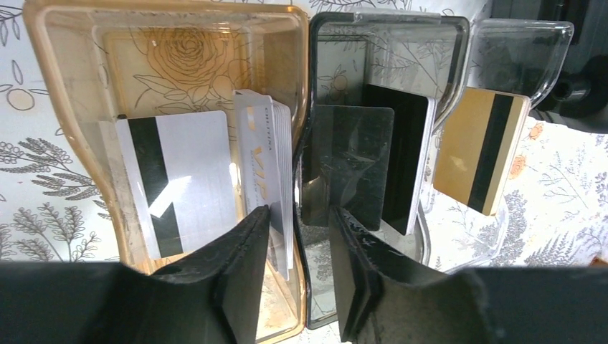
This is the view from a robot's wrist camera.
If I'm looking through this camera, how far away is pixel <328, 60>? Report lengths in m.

0.185

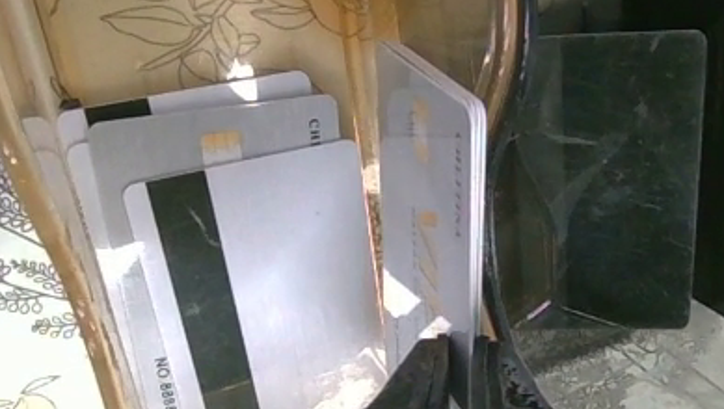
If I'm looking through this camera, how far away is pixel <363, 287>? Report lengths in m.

0.210

